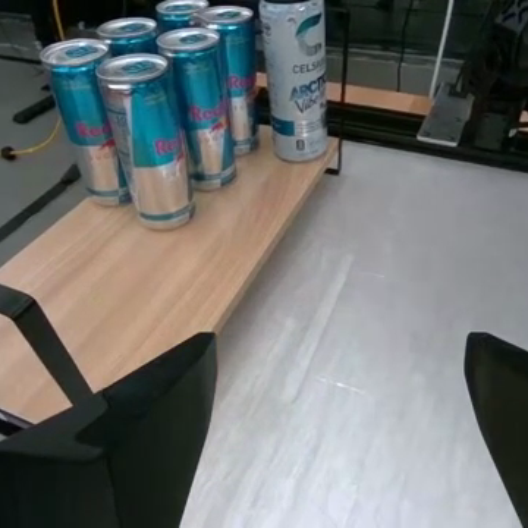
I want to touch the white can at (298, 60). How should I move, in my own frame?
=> Left: 0.8 centimeters; up: 8.5 centimeters; forward: 36.2 centimeters
